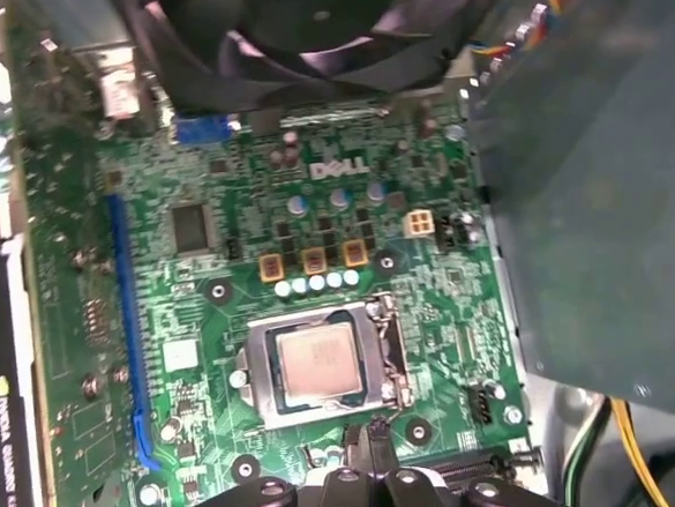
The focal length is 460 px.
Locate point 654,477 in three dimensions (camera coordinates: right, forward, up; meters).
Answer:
(0.151, 0.215, -0.107)

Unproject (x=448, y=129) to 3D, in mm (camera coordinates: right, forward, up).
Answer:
(53, 218, 59)

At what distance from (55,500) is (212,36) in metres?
0.131

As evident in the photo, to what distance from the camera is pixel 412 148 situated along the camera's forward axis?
216mm

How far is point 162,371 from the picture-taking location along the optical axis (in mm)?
192

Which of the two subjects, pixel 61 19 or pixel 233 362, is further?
pixel 233 362

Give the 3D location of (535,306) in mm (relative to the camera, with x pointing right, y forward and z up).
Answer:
(87, 199, -23)

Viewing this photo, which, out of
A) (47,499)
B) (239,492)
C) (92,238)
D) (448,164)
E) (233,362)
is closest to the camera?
(239,492)

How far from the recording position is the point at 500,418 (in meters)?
0.204

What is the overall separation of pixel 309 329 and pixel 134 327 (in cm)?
7.2

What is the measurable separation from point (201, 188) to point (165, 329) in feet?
0.208

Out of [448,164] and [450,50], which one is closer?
[450,50]

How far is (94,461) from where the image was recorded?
140 mm

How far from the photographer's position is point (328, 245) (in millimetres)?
205

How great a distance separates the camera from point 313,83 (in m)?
0.158

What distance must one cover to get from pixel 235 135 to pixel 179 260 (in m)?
0.062

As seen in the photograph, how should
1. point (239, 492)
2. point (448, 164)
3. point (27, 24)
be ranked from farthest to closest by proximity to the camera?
point (448, 164)
point (27, 24)
point (239, 492)

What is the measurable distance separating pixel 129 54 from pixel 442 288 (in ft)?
0.533

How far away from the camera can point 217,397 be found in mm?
193

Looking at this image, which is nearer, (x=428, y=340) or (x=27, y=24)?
(x=27, y=24)

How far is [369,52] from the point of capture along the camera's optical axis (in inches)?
6.02

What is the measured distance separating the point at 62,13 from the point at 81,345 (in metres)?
0.106

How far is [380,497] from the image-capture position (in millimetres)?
104
